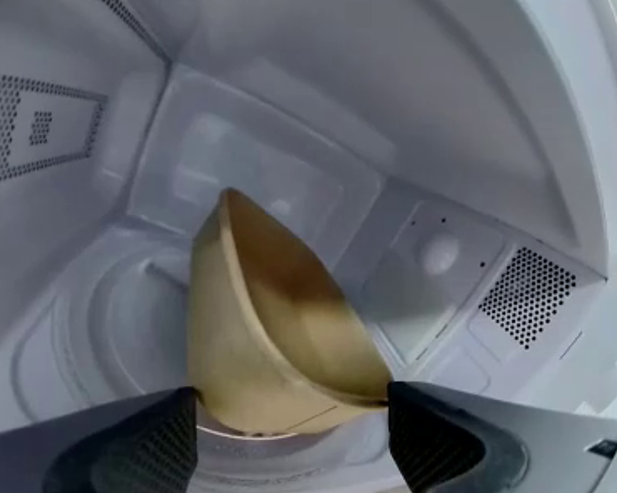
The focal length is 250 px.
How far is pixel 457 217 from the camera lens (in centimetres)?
20.9

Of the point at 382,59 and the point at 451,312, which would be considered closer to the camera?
the point at 382,59

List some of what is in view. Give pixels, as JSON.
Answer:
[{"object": "tan food container", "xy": [275, 335]}, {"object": "glass turntable", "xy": [92, 342]}]

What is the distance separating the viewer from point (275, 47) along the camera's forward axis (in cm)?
14.8

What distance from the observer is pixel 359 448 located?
0.424 ft

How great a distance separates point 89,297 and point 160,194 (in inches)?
6.29

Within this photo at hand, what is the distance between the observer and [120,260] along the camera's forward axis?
0.578 feet

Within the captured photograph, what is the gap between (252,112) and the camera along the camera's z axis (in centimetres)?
25.6

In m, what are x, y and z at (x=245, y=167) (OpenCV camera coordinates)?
(-0.072, -0.093, 0.282)

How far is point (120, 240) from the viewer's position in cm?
20.2

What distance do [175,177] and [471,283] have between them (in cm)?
30.3

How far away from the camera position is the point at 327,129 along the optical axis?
0.863 feet

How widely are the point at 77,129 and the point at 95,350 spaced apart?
0.529 ft

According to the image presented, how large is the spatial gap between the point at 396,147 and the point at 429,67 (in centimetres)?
12.4

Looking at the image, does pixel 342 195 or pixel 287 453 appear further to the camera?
pixel 342 195

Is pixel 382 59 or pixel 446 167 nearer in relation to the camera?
pixel 382 59

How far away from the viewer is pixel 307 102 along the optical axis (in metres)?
0.22

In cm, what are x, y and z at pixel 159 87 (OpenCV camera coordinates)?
(-14.0, -15.6, 19.9)
